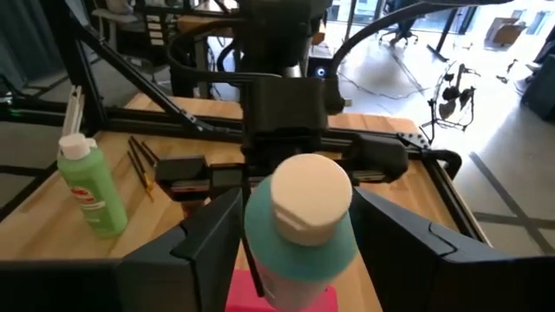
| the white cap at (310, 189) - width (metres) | 0.025 |
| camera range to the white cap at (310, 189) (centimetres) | 9.2 |
